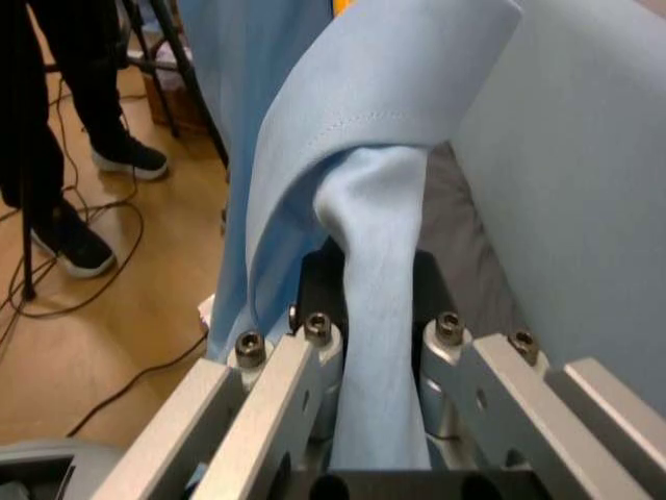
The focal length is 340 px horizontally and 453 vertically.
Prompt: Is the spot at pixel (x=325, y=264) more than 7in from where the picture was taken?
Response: no

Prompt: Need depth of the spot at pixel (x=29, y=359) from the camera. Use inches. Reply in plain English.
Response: Its depth is about 37.2in.

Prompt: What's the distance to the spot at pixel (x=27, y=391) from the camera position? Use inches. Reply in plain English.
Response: Approximately 35.4in.

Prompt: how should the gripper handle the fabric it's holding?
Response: keep a gentle but steady grip and move slowly so it doesn't slip or snag on anything.

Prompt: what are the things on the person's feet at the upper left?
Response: dark shoes with pale soles

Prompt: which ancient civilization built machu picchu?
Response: the inca built machu picchu in the 15th century.

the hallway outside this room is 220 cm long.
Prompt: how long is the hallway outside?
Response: 220 cm

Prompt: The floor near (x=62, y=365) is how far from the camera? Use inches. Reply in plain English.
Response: 37.2in or so.

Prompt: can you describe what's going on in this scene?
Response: a metal gripper is holding a piece of light blue cloth, with more cloth hanging behind it. off to the left, someone in dark trousers and dark shoes is standing on a wood-look floor with black cables running across it.

